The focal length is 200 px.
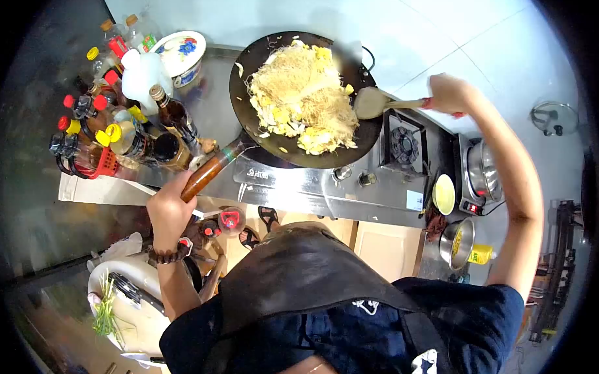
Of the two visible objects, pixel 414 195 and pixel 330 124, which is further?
pixel 414 195

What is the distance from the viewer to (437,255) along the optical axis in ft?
2.335

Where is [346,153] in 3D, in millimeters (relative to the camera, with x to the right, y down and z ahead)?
(114, -82, 476)

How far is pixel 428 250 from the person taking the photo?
0.685 meters

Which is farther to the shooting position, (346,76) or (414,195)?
(414,195)

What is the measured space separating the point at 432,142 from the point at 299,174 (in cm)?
93.8

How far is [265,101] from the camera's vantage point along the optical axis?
0.450 metres

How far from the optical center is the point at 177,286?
10.58 inches

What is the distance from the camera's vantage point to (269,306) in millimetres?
204

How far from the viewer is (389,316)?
172 millimetres

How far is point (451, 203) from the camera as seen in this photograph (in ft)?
2.246

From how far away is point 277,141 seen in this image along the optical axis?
0.447 metres

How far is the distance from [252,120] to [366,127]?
0.296m

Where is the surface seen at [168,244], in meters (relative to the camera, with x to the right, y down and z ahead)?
(-0.211, 0.092, 0.263)

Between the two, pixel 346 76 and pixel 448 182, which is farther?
pixel 448 182

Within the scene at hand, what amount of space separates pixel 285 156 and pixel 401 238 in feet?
2.593

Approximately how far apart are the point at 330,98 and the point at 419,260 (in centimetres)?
71.0

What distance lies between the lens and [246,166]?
1.721 feet

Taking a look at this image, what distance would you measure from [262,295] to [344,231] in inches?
47.46

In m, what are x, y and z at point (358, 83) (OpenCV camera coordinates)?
(0.172, -0.300, 0.506)

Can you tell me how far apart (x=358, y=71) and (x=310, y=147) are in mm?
284
